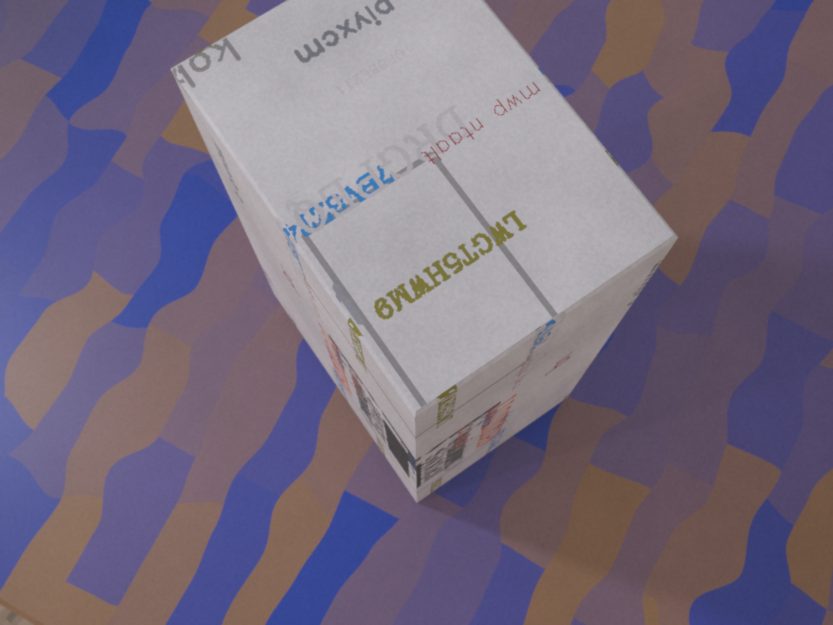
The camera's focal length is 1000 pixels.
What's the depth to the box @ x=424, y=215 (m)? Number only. 0.199
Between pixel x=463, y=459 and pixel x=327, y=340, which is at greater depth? pixel x=463, y=459
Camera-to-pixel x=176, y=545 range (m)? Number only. 0.334
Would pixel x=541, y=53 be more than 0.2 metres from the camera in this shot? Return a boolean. True
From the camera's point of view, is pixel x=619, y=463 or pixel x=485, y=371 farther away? pixel x=619, y=463
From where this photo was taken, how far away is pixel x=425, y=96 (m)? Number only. 0.206
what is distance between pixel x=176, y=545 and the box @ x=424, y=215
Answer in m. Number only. 0.185
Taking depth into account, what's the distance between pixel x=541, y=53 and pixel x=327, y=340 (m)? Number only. 0.177
